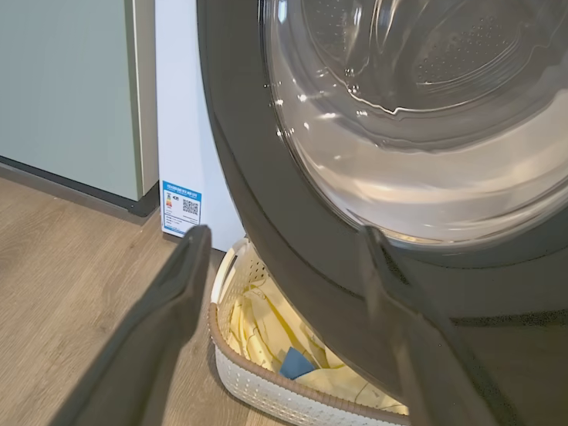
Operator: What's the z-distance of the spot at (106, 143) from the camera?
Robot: 57.5cm.
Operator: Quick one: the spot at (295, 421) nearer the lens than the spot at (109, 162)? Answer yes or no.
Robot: Yes.
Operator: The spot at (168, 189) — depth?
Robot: 60.7cm.
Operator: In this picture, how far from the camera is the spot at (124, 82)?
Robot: 49.2cm.
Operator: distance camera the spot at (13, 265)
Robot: 62.9cm.
